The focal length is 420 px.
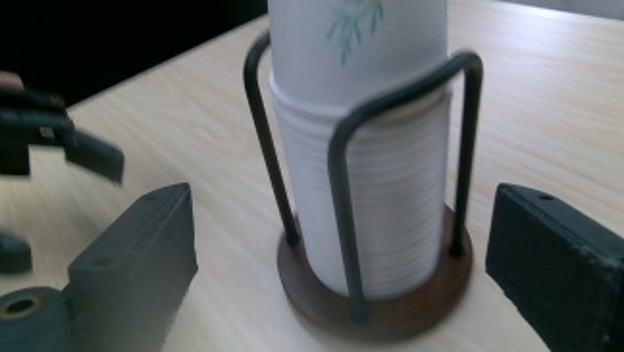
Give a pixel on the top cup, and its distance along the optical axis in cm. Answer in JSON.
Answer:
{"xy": [359, 10], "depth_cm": 12.6}

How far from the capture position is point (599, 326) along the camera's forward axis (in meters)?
0.07

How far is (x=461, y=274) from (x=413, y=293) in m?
0.03

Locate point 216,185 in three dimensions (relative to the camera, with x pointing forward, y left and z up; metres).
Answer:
(0.310, 0.071, -0.007)

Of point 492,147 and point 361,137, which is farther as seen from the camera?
point 492,147

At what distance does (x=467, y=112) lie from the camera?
6.49 inches

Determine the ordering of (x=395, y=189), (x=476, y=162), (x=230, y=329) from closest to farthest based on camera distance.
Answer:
(x=395, y=189)
(x=230, y=329)
(x=476, y=162)

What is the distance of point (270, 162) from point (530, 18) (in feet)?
1.21

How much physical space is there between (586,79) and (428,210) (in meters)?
0.25

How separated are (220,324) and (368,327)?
0.08 metres

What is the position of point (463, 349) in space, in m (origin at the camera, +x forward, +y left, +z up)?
(0.194, -0.070, -0.081)

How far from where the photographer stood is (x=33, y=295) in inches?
2.36

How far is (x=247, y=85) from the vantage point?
181 mm

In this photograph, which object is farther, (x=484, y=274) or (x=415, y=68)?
(x=484, y=274)

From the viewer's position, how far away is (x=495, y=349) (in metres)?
0.19

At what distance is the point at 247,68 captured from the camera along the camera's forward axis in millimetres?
178

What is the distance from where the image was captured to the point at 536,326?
0.277 ft

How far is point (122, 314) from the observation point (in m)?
0.07
